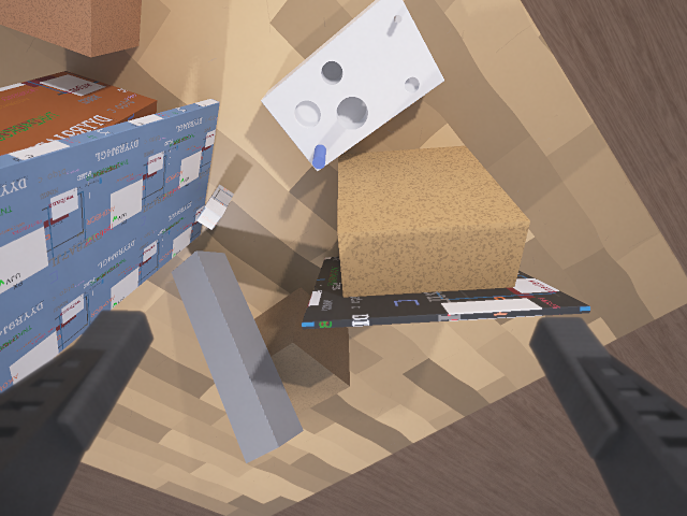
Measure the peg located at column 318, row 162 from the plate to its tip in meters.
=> 0.031
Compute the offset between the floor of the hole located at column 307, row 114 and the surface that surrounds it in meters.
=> 0.005
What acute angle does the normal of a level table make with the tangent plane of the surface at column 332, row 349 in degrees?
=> 0
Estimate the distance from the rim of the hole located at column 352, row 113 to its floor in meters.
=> 0.021
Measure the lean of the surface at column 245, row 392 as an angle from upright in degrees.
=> 45
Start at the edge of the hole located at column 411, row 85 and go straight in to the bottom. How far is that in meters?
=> 0.006
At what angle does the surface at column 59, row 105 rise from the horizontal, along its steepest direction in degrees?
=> 90
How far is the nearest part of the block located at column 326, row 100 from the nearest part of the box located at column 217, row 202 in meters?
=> 0.098
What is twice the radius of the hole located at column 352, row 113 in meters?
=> 0.027
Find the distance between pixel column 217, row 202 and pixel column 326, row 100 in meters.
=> 0.145
